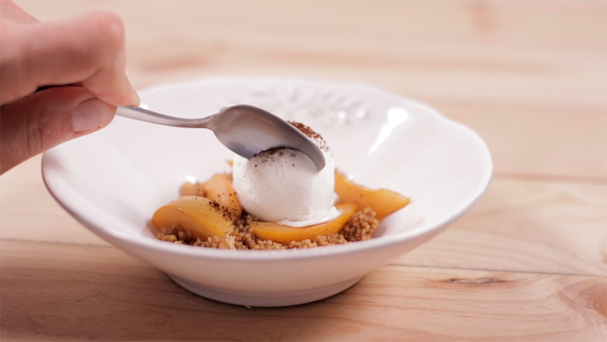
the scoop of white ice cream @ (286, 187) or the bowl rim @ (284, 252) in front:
the bowl rim
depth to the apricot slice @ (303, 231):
40.4 centimeters
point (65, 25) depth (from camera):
33.1 centimeters
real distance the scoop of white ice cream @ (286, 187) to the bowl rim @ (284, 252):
9.9 centimeters
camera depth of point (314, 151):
41.9 centimeters
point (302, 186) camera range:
42.1 centimeters
